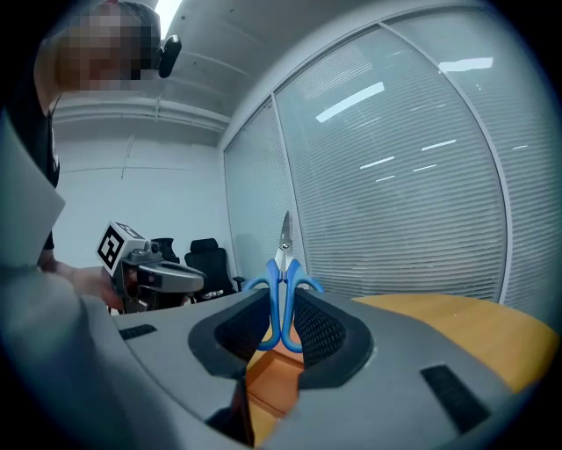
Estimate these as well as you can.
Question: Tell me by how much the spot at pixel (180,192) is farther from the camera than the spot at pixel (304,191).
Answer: approx. 585 mm

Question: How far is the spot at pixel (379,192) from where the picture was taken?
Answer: approx. 519 mm

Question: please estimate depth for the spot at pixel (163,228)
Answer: approx. 1243 mm

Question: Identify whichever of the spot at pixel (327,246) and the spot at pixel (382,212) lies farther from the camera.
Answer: the spot at pixel (327,246)

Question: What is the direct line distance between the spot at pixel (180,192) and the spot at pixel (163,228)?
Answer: approx. 489 mm

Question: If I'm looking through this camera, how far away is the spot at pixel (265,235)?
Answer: approx. 1128 mm

